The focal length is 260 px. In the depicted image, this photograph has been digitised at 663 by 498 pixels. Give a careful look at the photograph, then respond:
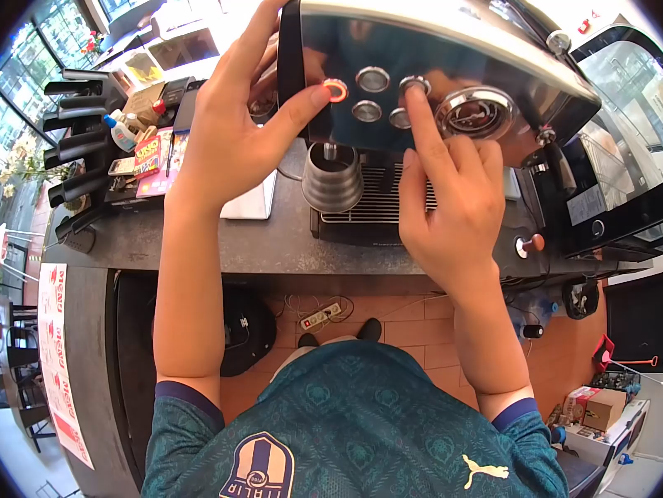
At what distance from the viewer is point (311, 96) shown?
0.15m

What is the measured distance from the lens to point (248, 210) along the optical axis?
531mm

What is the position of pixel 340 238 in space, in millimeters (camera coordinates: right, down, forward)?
(17, -20, 464)

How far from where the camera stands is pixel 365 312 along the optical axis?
4.465 feet

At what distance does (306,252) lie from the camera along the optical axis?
56.0cm

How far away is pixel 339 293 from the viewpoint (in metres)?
1.37

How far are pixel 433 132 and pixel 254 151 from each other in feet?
0.38

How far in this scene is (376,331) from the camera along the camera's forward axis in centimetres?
129.3

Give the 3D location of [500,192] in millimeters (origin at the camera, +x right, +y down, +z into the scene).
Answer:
(130, -45, 162)

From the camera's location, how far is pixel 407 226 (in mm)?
186

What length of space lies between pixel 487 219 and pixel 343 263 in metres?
0.41

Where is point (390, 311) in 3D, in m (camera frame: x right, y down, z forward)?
(0.332, 0.349, 1.370)

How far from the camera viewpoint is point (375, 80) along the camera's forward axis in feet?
0.46

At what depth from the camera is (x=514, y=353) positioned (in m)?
0.22
